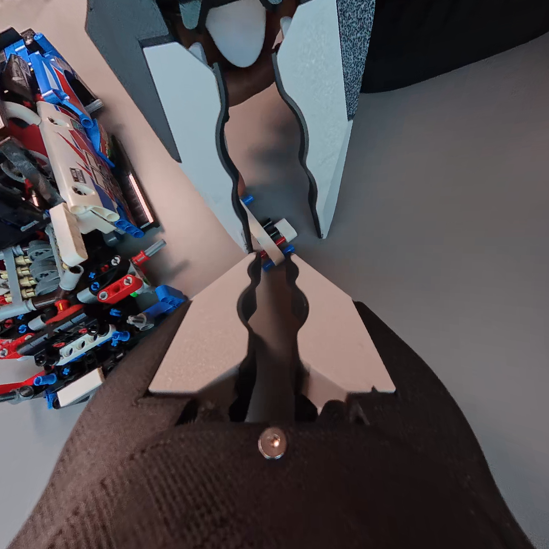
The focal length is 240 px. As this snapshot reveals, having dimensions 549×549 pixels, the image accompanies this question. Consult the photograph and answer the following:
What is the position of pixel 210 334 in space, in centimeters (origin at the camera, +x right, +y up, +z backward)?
(-2.1, -2.0, -8.0)

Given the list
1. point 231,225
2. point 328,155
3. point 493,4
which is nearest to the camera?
point 328,155

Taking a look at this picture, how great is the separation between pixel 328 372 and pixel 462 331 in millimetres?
107

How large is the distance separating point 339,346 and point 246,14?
13.8 cm

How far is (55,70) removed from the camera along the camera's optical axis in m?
0.178

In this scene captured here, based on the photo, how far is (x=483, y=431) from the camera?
4.58 inches

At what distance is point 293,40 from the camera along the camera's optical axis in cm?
9.2

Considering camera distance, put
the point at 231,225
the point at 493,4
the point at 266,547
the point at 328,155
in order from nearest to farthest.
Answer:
the point at 266,547 → the point at 328,155 → the point at 231,225 → the point at 493,4

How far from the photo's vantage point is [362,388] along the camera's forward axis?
0.064m

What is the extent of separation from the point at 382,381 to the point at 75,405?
183 millimetres

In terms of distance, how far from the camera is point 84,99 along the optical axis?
0.221 metres

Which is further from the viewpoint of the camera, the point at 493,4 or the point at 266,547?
the point at 493,4

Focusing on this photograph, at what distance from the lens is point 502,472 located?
4.36 inches

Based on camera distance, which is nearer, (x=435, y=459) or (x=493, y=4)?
(x=435, y=459)

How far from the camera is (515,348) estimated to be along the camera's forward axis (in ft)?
0.408

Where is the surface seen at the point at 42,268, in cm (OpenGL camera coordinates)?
(-13.4, 0.3, -14.0)

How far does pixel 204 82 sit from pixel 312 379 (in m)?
0.117

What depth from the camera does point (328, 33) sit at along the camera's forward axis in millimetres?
91

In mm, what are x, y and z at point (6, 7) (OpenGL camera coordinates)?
(-325, 324, -299)

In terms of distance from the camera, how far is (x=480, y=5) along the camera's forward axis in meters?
0.165

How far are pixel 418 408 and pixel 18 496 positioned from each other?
0.223 m

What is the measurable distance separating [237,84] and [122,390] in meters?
0.150

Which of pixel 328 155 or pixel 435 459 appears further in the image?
pixel 328 155
